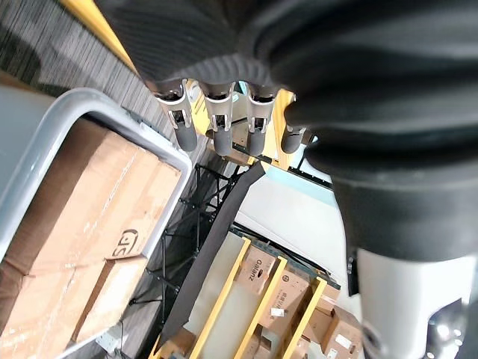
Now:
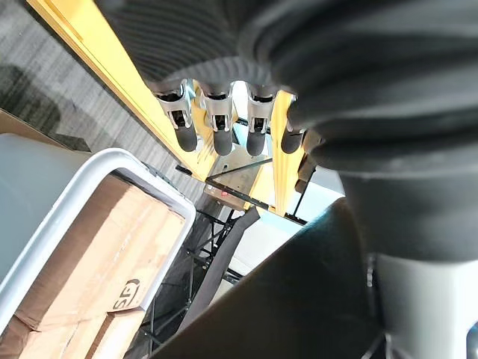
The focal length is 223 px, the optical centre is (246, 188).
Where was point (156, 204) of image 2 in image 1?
[143, 154]
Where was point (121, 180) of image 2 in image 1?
[98, 126]
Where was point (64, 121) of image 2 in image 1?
[46, 68]
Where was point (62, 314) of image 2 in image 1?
[55, 260]
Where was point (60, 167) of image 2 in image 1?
[30, 111]
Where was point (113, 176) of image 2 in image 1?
[89, 120]
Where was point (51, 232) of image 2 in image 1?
[25, 180]
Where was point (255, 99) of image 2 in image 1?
on the gripper
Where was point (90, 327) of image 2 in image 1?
[89, 272]
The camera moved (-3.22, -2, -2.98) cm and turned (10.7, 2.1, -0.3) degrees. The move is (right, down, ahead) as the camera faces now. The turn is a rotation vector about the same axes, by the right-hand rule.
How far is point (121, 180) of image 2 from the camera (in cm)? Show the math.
Same point in image 1: (98, 126)
Lens distortion: small
Corrected for the turn = (98, 126) rotated by (-10.7, -2.1, 0.3) degrees = (91, 167)
Disparity in x = 91 - 121 = -30 px
Pixels from centre = 91 - 246 = -155 px
Depth = (focal length * move right - pixels from centre * move ahead) / disparity = (223 * (-3.22) - (-155) * (-2.98)) / (-30) = (-718.06 - 461.9) / (-30) = -1179.96 / (-30) = 39.3 cm
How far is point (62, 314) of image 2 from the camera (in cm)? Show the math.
Same point in image 1: (55, 260)
Lens distortion: small
Corrected for the turn = (55, 260) rotated by (-10.7, -2.1, 0.3) degrees = (22, 312)
Disparity in x = 22 - 62 = -40 px
Pixels from centre = 22 - 246 = -224 px
Depth = (focal length * move right - pixels from centre * move ahead) / disparity = (223 * (-3.22) - (-224) * (-2.98)) / (-40) = (-718.06 - 667.52) / (-40) = -1385.58 / (-40) = 34.6 cm
